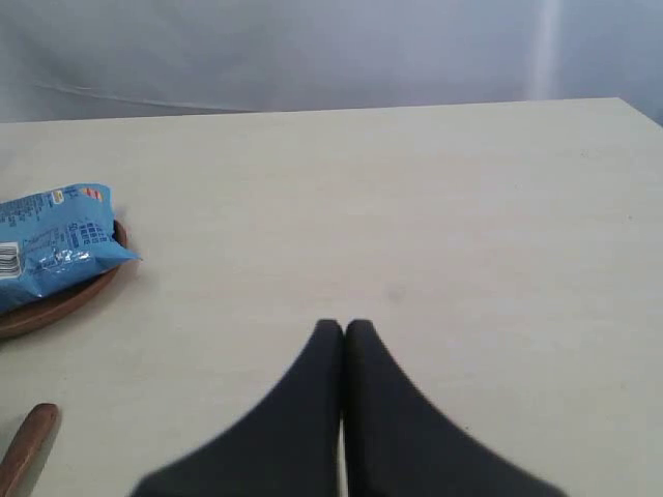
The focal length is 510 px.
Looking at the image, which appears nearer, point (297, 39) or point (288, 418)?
point (288, 418)

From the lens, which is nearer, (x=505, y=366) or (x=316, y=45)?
(x=505, y=366)

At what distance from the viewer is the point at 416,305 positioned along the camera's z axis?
0.367 m

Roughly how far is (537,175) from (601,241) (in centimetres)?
11.3

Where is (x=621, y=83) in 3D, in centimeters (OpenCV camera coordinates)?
(54.4, -27.3, 96.6)

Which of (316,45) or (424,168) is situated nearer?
(424,168)

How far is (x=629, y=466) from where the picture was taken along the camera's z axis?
0.268 m

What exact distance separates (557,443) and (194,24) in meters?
0.872

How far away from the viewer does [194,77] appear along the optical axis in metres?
0.966

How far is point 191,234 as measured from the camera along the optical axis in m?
0.446

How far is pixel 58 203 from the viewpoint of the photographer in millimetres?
394

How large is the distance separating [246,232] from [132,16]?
25.31 inches

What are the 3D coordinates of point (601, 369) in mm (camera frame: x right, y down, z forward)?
(168, 87, 319)

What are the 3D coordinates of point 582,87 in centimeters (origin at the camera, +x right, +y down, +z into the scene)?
(47.4, -26.6, 96.9)

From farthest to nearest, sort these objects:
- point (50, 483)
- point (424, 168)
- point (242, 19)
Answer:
point (242, 19) > point (424, 168) > point (50, 483)

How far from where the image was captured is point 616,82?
96.4 centimetres

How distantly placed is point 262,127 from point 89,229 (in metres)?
0.303

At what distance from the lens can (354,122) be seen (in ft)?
2.100

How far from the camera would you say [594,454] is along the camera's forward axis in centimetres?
27.4

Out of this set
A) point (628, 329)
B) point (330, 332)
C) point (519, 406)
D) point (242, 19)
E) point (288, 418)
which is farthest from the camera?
point (242, 19)

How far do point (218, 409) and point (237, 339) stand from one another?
54 millimetres

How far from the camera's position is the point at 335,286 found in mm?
386

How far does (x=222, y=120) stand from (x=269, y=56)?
13.41 inches
